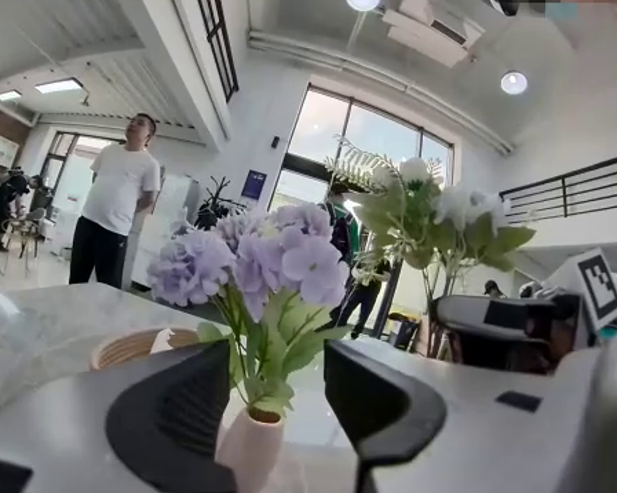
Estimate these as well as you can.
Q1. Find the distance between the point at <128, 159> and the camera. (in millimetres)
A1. 1068 millimetres

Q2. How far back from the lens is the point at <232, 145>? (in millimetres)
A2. 3325 millimetres

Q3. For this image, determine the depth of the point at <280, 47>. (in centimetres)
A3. 323.9 centimetres

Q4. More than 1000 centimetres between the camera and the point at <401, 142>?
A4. no

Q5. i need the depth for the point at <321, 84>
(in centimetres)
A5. 385.6 centimetres

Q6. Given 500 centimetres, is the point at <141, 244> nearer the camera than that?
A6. yes

